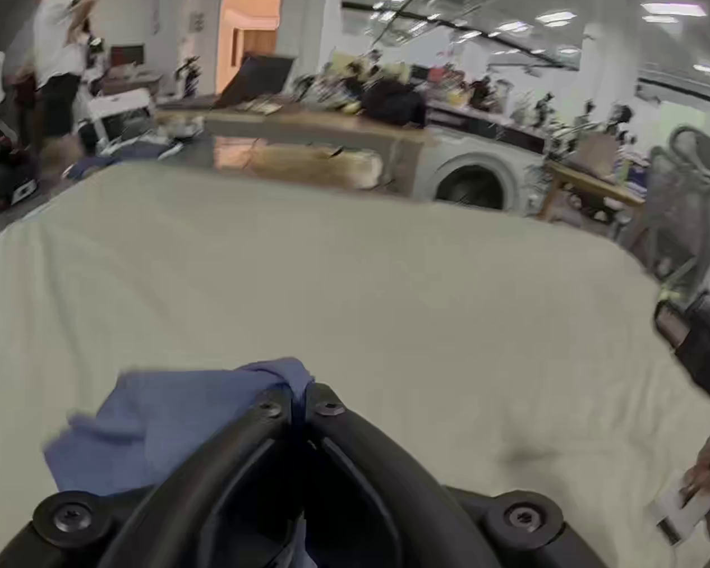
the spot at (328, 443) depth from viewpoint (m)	0.081
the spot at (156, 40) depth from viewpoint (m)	3.551
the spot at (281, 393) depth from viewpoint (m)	0.105
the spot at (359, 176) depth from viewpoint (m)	1.432
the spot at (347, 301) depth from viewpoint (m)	0.495
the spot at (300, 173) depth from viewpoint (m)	1.371
